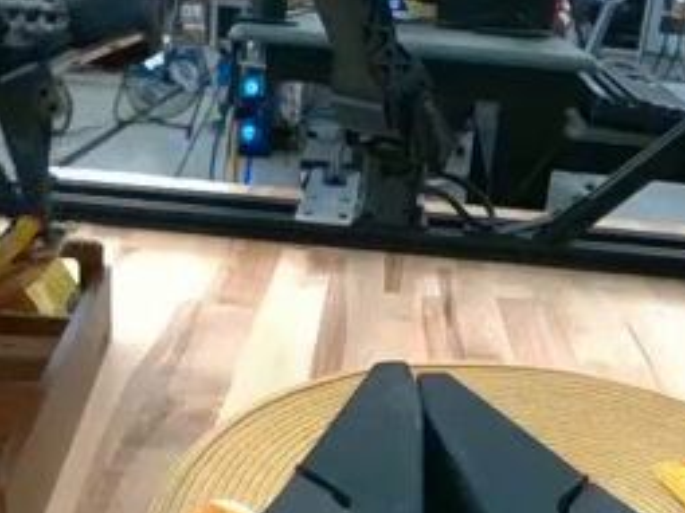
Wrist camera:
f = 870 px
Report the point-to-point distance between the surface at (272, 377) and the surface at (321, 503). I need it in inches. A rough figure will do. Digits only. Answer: 19
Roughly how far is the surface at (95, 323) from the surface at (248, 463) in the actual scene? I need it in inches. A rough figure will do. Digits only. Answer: 5
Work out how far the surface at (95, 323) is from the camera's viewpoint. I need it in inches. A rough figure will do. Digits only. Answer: 20
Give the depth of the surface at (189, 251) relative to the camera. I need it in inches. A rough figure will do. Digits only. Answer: 28
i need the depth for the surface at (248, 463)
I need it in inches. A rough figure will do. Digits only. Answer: 18
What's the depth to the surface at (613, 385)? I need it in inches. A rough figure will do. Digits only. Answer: 22
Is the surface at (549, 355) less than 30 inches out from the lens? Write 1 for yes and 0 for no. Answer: 1
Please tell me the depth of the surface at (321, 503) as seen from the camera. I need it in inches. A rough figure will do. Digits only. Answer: 3
